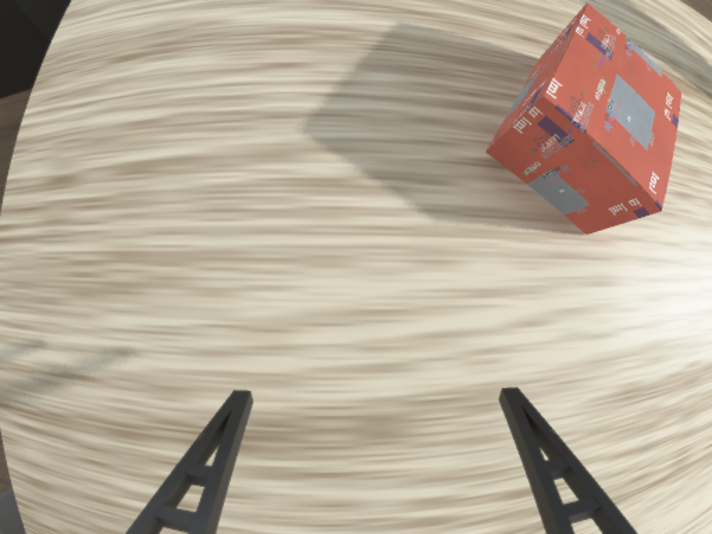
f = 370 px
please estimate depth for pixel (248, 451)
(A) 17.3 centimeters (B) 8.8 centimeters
(A) 17.3 centimeters
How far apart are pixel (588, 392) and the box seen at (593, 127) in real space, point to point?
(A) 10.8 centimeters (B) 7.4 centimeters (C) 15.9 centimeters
(C) 15.9 centimeters
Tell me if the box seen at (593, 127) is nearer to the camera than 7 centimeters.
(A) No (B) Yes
(A) No
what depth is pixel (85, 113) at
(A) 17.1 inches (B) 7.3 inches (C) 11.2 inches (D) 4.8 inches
(B) 7.3 inches
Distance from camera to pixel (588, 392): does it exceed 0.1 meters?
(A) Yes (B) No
(A) Yes
